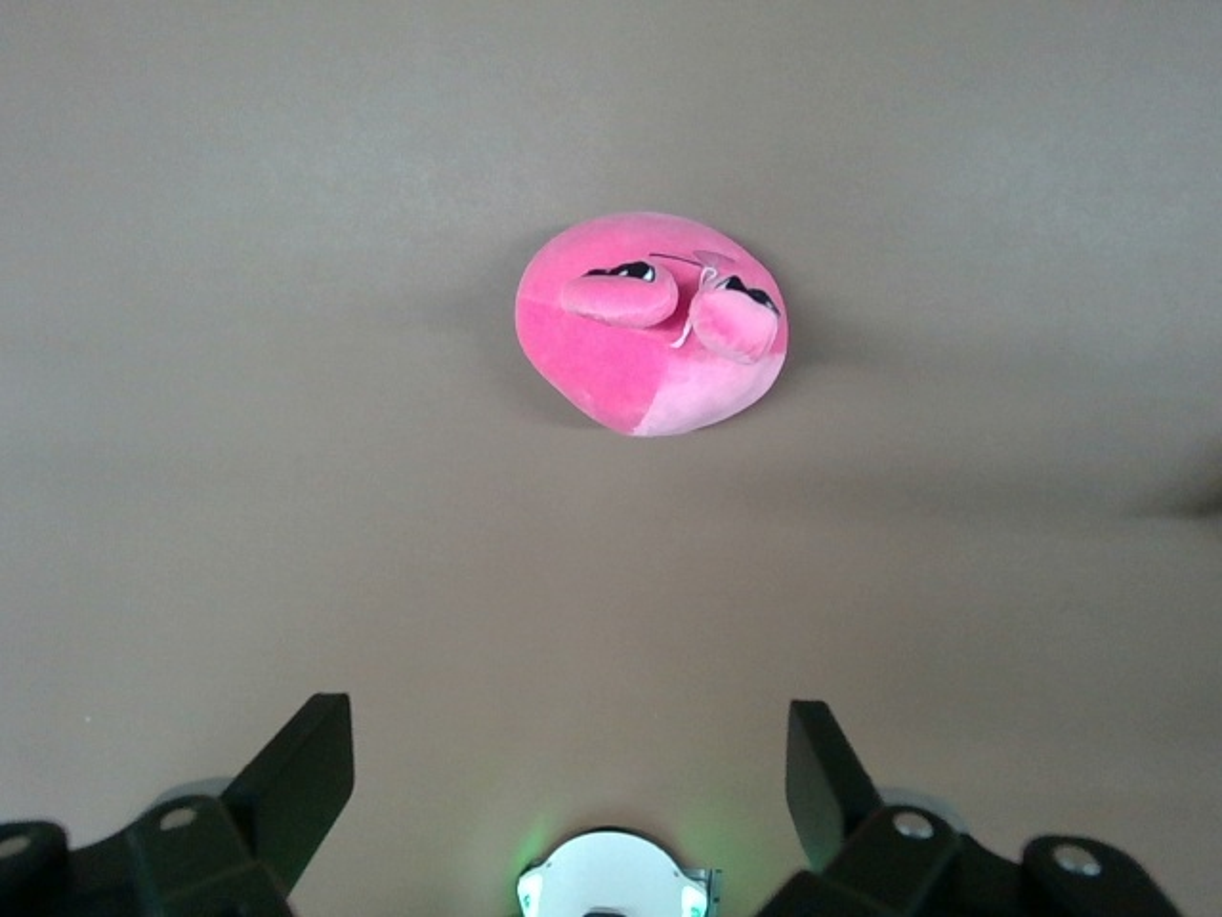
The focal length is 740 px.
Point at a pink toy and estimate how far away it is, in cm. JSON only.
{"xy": [652, 316], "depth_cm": 38.8}
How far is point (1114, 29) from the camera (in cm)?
48.9
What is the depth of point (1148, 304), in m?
0.53
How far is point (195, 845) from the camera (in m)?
0.10
